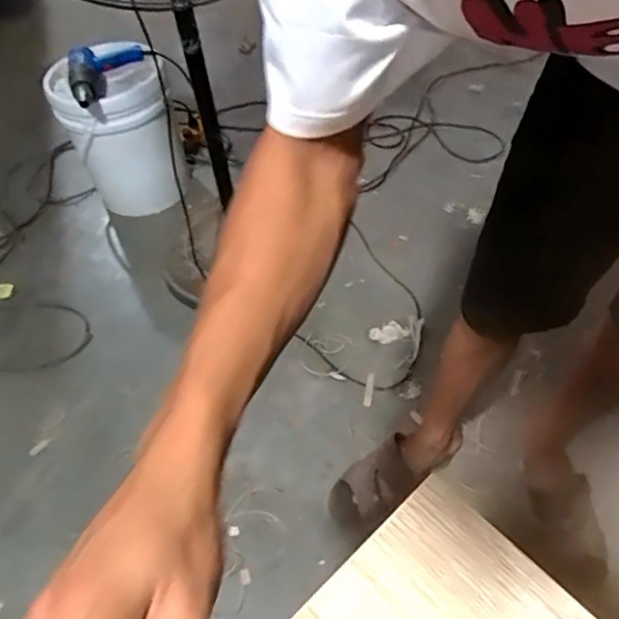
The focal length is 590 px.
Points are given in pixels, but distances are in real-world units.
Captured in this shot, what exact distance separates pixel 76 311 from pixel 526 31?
147.6cm

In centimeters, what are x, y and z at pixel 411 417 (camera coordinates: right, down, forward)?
(20.9, 21.8, 123.0)

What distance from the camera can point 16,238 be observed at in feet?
5.827

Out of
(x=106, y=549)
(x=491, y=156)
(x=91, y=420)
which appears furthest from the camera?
(x=491, y=156)

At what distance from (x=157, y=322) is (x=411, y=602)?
1.272 meters

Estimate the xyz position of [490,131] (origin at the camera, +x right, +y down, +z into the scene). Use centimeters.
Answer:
(53.7, -52.9, 170.6)

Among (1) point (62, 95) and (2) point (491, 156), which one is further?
(2) point (491, 156)

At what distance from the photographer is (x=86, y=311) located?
61.40 inches

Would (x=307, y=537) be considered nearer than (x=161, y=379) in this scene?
Yes

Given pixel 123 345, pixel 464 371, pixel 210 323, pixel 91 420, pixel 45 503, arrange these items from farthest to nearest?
pixel 123 345, pixel 91 420, pixel 45 503, pixel 464 371, pixel 210 323

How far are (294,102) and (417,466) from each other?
80.7 cm

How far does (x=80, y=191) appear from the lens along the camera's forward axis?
1.899 meters

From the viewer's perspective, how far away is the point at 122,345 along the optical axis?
1.450 metres

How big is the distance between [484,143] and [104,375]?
1223 mm

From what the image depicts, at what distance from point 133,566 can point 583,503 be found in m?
0.985

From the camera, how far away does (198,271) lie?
1444 mm

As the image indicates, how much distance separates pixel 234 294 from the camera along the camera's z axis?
33.3cm

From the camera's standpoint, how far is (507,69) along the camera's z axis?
5.541ft

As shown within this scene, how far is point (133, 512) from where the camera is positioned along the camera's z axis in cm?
26.0

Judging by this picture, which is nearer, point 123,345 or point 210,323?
point 210,323

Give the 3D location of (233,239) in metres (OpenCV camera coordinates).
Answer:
(-0.047, -0.044, 0.362)

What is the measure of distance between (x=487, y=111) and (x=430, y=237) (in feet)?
1.379

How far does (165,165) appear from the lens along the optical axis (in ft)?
5.424
